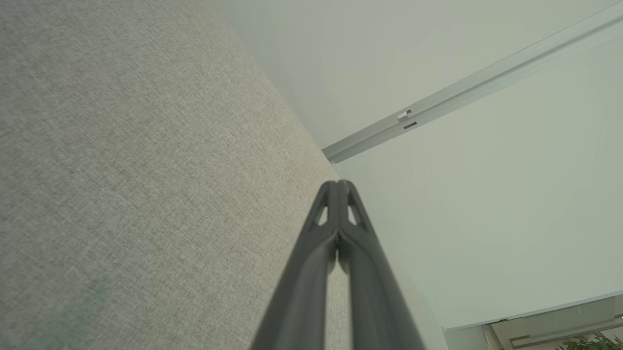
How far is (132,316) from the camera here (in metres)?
0.148

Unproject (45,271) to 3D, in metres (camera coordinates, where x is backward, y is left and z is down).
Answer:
(-0.127, 0.120, 0.044)

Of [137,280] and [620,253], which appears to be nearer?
[137,280]

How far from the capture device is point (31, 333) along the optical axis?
0.117 meters

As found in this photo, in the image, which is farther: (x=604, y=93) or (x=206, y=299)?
(x=604, y=93)

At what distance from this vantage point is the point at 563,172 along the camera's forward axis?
705mm

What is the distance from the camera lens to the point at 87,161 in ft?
0.517

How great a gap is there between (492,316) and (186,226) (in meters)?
1.308

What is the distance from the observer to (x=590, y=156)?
669 millimetres

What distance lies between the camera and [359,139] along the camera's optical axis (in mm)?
752

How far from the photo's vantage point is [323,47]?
639mm

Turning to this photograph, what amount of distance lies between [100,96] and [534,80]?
793 millimetres

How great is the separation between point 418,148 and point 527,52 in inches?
12.61

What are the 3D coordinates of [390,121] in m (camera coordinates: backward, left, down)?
(-0.709, -0.205, -0.139)

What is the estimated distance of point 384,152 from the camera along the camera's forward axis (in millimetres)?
771

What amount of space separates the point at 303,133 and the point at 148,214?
0.873 feet

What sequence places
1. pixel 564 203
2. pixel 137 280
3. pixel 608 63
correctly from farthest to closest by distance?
1. pixel 564 203
2. pixel 608 63
3. pixel 137 280

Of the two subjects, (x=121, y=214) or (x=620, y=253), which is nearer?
(x=121, y=214)

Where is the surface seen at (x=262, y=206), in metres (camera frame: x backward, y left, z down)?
(-0.261, 0.044, 0.029)

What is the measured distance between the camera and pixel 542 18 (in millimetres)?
528

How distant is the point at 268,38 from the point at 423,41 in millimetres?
348

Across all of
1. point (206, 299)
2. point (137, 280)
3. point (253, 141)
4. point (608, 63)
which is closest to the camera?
point (137, 280)

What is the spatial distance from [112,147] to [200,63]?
13.8 centimetres
